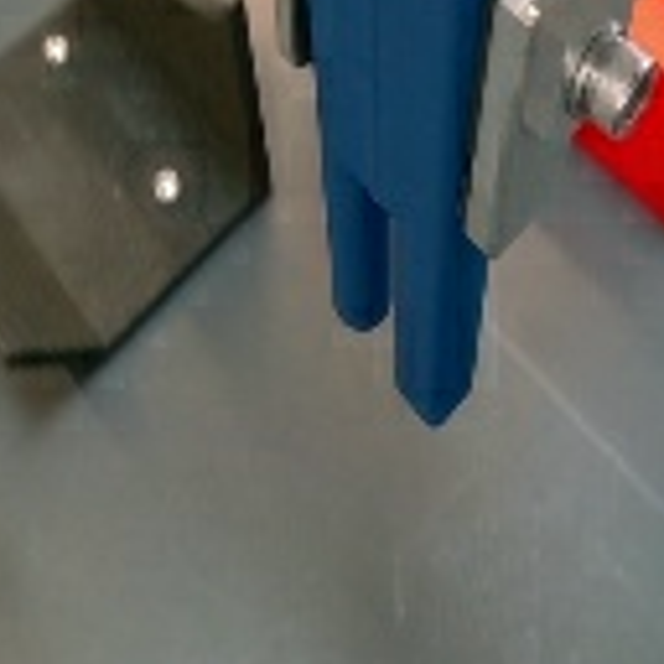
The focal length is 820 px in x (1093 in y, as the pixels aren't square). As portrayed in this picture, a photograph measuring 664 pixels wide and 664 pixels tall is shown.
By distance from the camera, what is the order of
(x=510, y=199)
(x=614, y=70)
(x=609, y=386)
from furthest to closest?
(x=609, y=386), (x=510, y=199), (x=614, y=70)

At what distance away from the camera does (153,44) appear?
0.314 meters

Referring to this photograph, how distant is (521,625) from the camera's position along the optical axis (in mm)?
245

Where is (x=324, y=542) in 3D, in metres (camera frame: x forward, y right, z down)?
(0.259, -0.002, 0.049)

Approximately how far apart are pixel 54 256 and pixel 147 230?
34mm

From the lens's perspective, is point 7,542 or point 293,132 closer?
point 7,542

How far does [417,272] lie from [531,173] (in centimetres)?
3.2

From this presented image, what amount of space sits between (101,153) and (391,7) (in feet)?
0.722

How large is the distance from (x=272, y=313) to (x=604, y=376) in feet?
0.381

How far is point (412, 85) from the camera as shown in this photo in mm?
122

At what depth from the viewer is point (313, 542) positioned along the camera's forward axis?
0.851 ft

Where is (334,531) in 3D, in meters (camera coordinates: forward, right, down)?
(0.260, 0.001, 0.047)

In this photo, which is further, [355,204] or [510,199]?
[355,204]

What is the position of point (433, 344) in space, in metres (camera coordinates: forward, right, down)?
(0.161, 0.020, 0.002)

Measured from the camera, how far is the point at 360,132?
142mm

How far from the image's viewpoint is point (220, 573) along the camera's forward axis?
0.844ft

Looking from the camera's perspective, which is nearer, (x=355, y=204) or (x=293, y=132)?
(x=355, y=204)

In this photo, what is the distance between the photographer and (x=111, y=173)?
1.018 ft

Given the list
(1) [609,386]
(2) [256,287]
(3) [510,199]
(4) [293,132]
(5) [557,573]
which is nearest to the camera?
(3) [510,199]

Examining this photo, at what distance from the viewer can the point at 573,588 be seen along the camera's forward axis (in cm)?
24.8

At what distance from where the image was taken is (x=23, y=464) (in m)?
0.275

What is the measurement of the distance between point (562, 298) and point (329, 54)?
6.80 inches

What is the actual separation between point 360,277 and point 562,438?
0.370 ft
